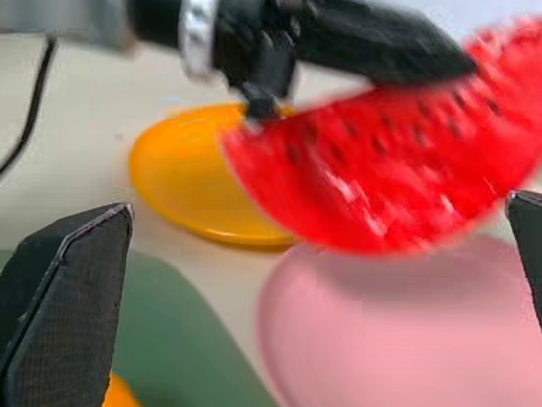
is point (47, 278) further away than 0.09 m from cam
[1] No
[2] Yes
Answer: [1]
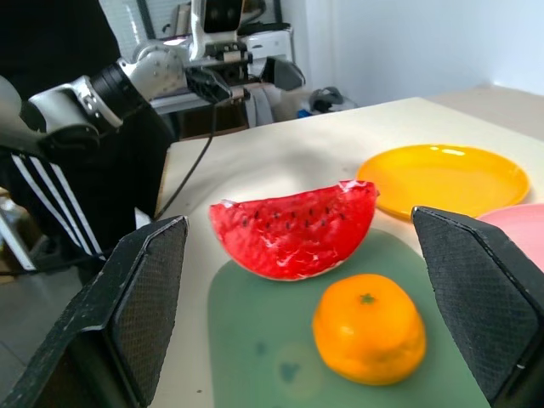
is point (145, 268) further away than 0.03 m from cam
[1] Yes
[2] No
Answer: [1]
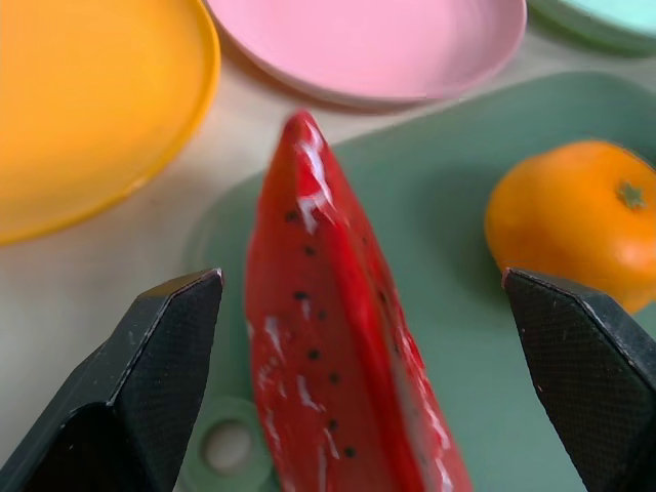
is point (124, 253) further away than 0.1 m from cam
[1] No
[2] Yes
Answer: [2]
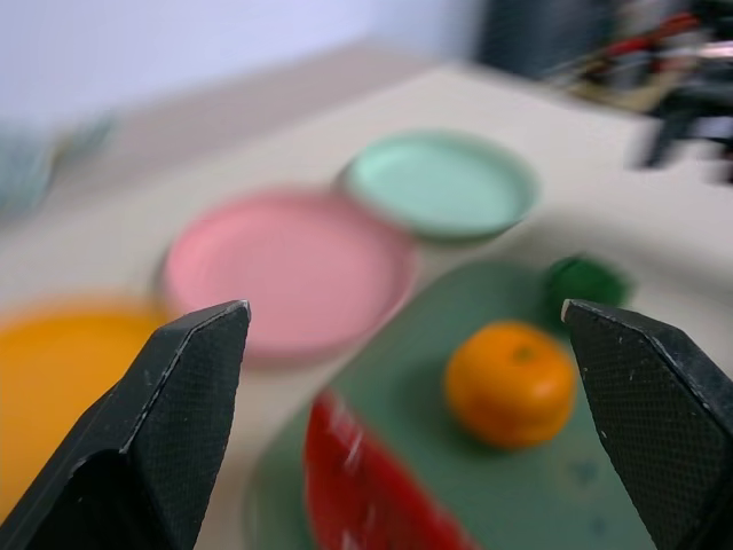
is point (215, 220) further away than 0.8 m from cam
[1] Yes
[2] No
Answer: [2]
